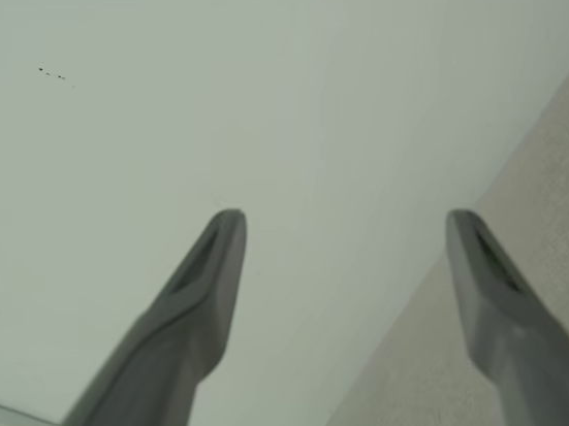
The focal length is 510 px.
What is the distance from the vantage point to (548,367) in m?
0.068

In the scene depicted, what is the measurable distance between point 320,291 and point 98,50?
45.0 cm

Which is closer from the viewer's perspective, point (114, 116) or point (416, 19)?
point (416, 19)

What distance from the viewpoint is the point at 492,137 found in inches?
22.99

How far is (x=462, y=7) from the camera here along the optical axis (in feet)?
1.686

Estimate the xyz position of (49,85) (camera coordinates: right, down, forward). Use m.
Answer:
(-0.305, -0.168, 0.683)

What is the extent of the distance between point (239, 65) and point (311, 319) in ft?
1.360

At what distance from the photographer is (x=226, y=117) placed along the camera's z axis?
0.651 metres

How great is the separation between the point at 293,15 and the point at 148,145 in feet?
0.890

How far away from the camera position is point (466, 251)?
90 millimetres

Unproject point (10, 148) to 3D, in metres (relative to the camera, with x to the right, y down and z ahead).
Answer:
(-0.387, -0.094, 0.754)

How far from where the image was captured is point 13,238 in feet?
2.800

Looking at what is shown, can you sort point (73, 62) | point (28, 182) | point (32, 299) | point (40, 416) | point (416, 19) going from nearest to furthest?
1. point (416, 19)
2. point (73, 62)
3. point (28, 182)
4. point (32, 299)
5. point (40, 416)

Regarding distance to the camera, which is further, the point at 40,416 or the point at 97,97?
the point at 40,416

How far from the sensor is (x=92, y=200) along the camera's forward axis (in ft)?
2.543

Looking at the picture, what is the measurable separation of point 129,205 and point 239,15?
1.094 ft

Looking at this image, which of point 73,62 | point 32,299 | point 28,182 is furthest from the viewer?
point 32,299

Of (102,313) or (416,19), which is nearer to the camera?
(416,19)

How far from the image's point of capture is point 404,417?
0.417 metres

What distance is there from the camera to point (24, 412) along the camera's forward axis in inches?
43.24

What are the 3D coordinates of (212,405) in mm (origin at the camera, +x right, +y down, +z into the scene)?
(-136, 368, 996)

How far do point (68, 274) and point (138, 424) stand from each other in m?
0.875

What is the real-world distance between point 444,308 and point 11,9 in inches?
24.10
